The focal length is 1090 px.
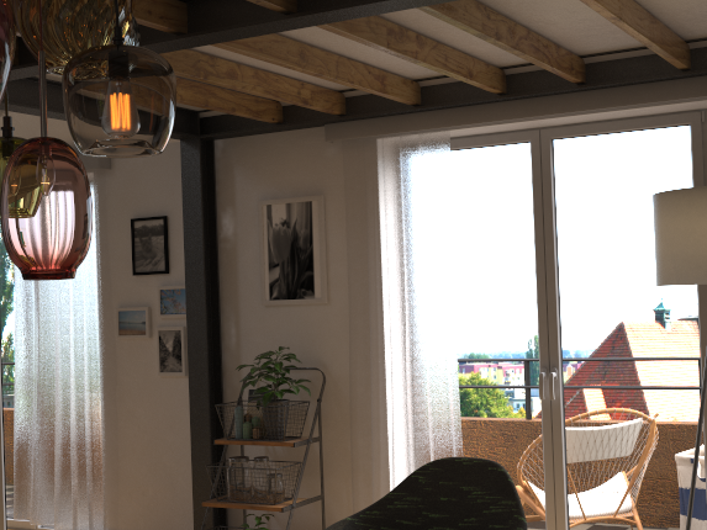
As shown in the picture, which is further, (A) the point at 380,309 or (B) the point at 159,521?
(B) the point at 159,521

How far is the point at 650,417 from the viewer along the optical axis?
16.9 feet

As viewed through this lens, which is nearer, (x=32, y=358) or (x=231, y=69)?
(x=231, y=69)

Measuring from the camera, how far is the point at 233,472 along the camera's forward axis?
18.3 feet

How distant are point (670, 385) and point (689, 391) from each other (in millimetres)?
90

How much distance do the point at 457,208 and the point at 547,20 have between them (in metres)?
1.57

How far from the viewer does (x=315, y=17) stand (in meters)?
3.55

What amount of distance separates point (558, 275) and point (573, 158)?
583 mm

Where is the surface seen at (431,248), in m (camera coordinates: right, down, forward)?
(0.39, -0.08, 5.44)

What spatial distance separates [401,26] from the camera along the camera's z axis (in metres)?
4.30

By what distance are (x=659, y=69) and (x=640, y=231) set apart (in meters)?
0.80

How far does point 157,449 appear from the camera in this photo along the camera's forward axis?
251 inches

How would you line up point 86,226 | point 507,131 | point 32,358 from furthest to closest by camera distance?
point 32,358, point 507,131, point 86,226

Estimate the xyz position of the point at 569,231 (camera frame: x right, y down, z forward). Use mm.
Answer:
(1067, -167, 5372)

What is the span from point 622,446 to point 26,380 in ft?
11.9

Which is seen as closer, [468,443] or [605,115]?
[605,115]

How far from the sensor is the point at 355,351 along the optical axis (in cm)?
564

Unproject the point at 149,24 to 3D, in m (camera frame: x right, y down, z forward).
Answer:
(-0.68, -0.80, 3.68)

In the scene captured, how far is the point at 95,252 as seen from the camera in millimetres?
6595

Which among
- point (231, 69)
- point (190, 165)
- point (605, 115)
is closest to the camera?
point (231, 69)

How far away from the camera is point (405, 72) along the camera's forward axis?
5176 mm

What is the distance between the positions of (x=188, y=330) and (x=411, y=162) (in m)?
1.59

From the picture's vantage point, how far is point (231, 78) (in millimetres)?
4774
